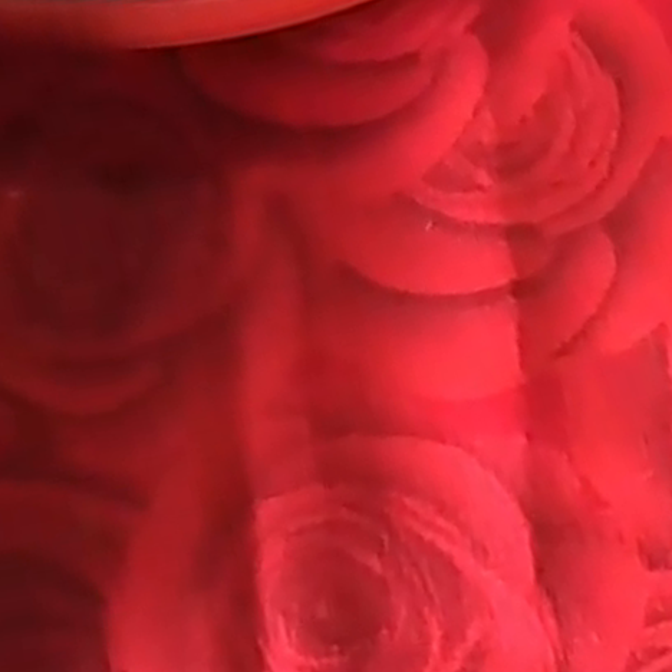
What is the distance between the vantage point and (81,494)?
0.724ft

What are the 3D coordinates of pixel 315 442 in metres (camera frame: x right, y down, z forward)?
(-0.004, 0.021, 0.222)

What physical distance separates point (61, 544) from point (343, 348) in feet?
0.22

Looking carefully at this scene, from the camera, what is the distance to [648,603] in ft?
0.69

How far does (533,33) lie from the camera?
0.25 meters

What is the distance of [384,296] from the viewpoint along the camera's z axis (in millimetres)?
233

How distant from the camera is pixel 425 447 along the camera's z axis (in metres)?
0.22

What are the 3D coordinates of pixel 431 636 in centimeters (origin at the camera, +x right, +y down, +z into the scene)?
(1.8, 5.6, 21.0)

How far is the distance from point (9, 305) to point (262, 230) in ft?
0.18

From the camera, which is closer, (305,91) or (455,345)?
(455,345)

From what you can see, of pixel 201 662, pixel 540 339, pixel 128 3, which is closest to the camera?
pixel 201 662

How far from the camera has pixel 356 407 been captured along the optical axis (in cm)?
22.4

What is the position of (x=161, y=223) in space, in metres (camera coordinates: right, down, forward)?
(-0.037, -0.024, 0.242)

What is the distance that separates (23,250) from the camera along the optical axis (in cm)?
24.1

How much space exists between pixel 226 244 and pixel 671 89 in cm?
10.5

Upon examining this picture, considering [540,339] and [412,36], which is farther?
[412,36]

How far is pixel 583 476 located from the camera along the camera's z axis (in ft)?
0.71

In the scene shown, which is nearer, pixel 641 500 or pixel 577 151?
pixel 641 500

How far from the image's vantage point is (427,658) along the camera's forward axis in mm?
209

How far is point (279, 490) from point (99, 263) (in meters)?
0.06

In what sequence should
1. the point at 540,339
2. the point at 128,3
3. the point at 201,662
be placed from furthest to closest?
the point at 128,3 > the point at 540,339 > the point at 201,662

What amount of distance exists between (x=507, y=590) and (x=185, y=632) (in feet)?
0.20

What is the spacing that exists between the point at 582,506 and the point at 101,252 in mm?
112
